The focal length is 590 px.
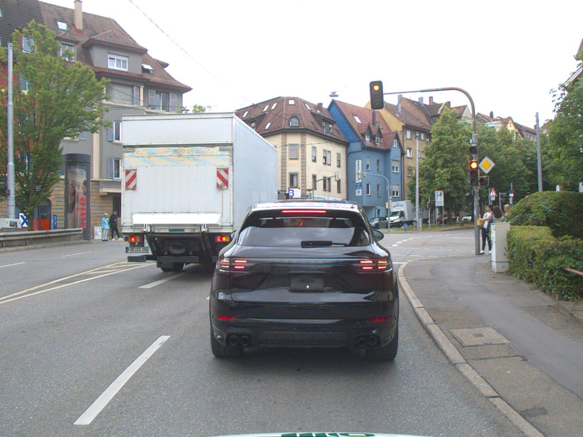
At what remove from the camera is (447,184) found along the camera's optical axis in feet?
205

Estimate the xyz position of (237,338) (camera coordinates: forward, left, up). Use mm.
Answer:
(5589, 508, -1086)

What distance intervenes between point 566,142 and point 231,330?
1481 cm

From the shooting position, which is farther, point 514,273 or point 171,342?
point 514,273

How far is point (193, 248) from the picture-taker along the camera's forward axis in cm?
1301

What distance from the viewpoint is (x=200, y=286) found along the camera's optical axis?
1227 cm

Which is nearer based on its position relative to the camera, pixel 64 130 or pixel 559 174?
pixel 559 174

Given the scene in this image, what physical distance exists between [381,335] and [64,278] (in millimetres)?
10036

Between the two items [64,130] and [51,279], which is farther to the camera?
[64,130]

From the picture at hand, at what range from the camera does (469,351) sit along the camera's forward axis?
6.45 meters

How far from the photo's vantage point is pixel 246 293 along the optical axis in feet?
18.3

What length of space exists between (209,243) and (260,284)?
737cm

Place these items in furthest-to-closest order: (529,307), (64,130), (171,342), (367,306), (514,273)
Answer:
1. (64,130)
2. (514,273)
3. (529,307)
4. (171,342)
5. (367,306)

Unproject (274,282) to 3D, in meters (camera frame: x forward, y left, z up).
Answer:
(5.60, 0.16, -0.58)

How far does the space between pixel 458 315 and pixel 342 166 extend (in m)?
70.5

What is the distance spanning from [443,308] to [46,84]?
24.2m

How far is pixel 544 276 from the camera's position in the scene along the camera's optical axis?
9605 mm

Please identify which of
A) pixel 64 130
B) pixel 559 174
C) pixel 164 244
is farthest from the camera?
pixel 64 130

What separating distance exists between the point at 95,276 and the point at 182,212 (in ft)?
9.79

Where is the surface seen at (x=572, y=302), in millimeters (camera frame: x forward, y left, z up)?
(8203, -3940, -1125)

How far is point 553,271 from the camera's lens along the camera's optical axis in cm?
905

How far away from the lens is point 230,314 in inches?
224

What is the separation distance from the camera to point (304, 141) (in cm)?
6927
